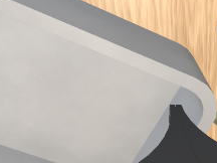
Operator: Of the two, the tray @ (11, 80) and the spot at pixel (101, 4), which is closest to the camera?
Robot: spot at pixel (101, 4)
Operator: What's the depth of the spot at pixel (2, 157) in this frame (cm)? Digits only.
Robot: 20.4
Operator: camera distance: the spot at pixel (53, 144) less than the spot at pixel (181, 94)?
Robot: no
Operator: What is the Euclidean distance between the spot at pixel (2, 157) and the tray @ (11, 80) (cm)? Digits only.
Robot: 6.8
